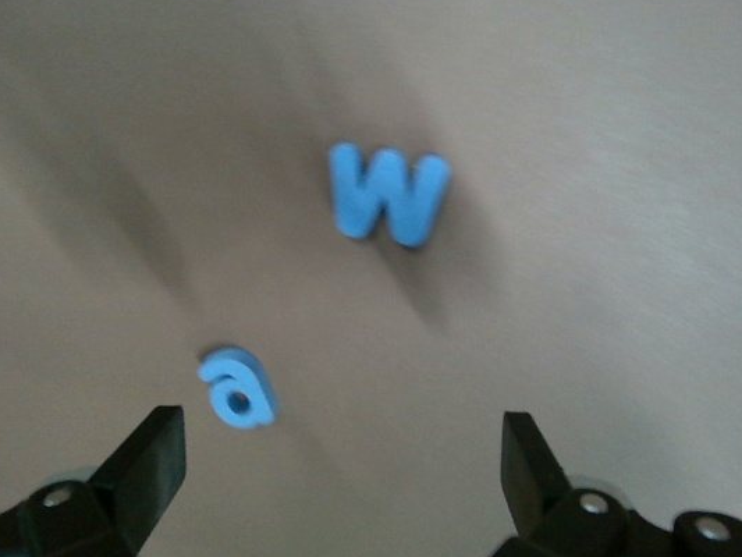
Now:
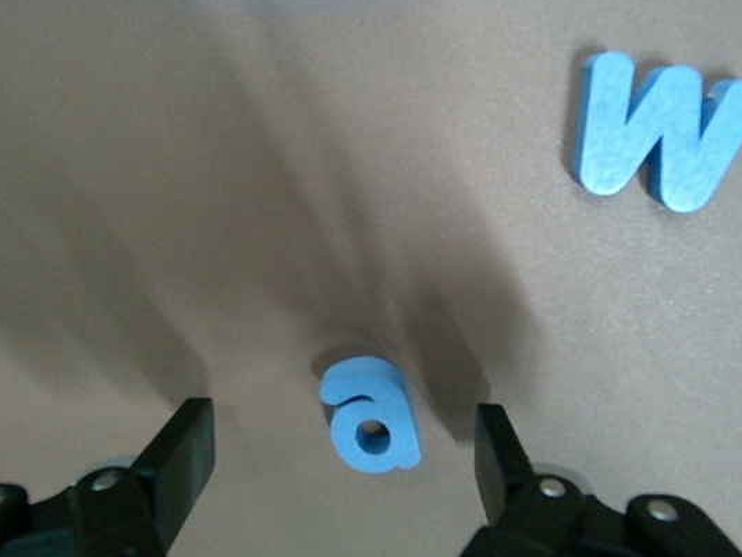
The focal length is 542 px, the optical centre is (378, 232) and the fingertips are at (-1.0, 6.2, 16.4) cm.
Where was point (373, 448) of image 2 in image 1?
[240, 410]
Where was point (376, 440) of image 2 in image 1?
[241, 405]
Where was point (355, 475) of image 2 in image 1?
[229, 428]
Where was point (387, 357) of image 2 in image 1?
[244, 347]
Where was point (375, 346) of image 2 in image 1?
[235, 341]
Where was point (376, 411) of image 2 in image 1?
[238, 385]
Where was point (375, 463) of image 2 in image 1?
[242, 420]
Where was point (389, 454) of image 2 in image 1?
[251, 414]
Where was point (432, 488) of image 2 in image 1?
[285, 439]
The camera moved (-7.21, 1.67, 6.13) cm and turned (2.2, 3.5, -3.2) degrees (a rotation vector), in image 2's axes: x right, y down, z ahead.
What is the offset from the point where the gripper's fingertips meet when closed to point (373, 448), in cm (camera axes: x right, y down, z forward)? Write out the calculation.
Match in image 1: (240, 410)
Lens distortion: small
Corrected for the turn = (240, 410) rotated by (-2.2, -3.5, 3.2) degrees = (191, 428)
Shift in x = 191 - 373 = -182 px
Pixels from centre = 191 - 378 = -187 px
Depth = (focal length * move right - pixels from centre * move ahead) / shift = (542 * (-7.21) - (-187) * 6.13) / (-182) = (-3907.82 - (-1146.31)) / (-182) = -2761.51 / (-182) = 15.2 cm
Right of the camera = (x - centre x) * depth / focal length = (373 - 378) * 15.2 / 542 = -0.1 cm
Down from the camera = (y - centre y) * depth / focal length = (448 - 232) * 15.2 / 542 = 6.1 cm
Offset = (right, down, depth) - fingertips = (-0.1, 6.1, 15.2) - (-1.0, 6.2, 16.4) = (0.9, -0.1, -1.2) cm
Between the fingers? yes
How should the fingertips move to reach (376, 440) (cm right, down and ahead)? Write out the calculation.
Match in image 1: (241, 405)
Lens distortion: small
Corrected for the turn = (241, 405) rotated by (-2.2, -3.5, 3.2) degrees = (193, 422)
Shift in x = 193 - 376 = -183 px
Pixels from centre = 193 - 378 = -185 px
Depth = (focal length * move right - pixels from centre * move ahead) / shift = (542 * (-7.21) - (-185) * 6.13) / (-183) = (-3907.82 - (-1134.05)) / (-183) = -2773.77 / (-183) = 15.2 cm
Right of the camera = (x - centre x) * depth / focal length = (376 - 378) * 15.2 / 542 = -0.1 cm
Down from the camera = (y - centre y) * depth / focal length = (440 - 232) * 15.2 / 542 = 5.8 cm
Offset = (right, down, depth) - fingertips = (-0.1, 5.8, 15.2) - (-1.0, 6.2, 16.4) = (0.9, -0.4, -1.2) cm
Between the fingers? yes
